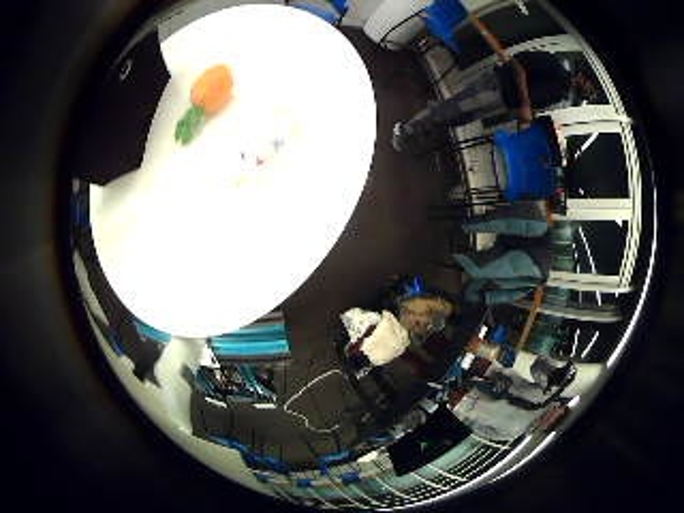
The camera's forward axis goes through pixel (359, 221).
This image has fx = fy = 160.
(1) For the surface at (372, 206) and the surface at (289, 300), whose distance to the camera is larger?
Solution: The surface at (372, 206).
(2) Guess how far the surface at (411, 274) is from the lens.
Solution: 1.428 m.
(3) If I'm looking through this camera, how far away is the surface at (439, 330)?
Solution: 1.019 m.
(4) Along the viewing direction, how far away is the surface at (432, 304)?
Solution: 0.845 m.
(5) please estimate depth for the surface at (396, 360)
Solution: 1.012 m.
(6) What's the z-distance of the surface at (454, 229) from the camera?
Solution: 1.752 m.
